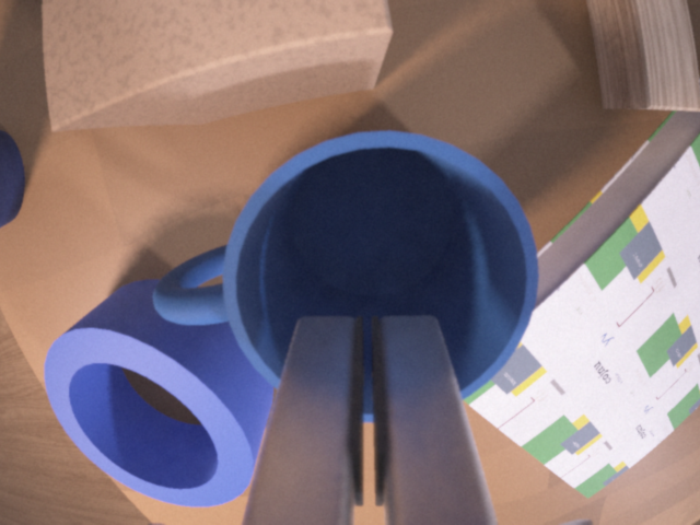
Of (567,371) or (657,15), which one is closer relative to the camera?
(657,15)

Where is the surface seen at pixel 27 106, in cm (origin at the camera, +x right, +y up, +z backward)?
(-16.7, 7.9, -13.1)

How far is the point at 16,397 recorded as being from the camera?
108.7 cm

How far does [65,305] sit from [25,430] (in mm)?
1840

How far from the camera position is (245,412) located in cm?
13.6

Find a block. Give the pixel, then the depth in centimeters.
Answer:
(645, 55), 9.1 centimeters

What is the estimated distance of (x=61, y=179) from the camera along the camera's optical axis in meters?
0.14

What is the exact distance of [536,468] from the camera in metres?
0.20

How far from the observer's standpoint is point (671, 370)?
0.14 meters

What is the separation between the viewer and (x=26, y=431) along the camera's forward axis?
1.16 metres

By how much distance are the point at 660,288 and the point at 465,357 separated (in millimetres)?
110

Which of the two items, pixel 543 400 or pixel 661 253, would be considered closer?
pixel 661 253

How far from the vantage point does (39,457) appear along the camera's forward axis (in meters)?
1.23

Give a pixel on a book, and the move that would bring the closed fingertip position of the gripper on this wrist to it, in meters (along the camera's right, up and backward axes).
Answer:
(658, 282), offset (0.129, 0.011, -0.036)

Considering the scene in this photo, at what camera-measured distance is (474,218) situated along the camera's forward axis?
0.11 metres

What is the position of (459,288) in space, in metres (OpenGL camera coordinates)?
(0.036, -0.009, -0.120)

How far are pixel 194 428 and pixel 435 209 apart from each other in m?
0.18

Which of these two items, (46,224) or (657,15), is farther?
(46,224)

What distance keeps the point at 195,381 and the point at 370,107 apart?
0.12 meters

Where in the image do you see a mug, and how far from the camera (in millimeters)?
(370, 255), 150 millimeters
